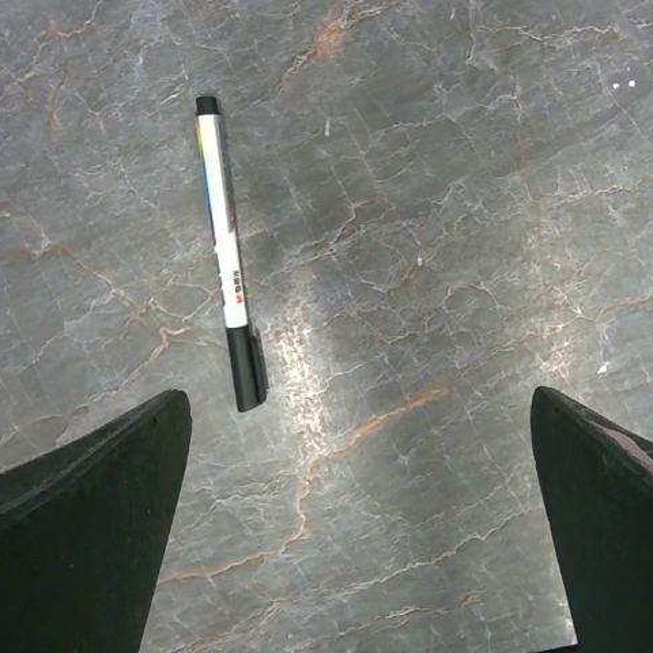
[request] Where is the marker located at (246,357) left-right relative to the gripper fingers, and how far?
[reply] left: 5.3 cm
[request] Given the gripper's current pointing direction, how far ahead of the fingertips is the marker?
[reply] approximately 8.3 cm
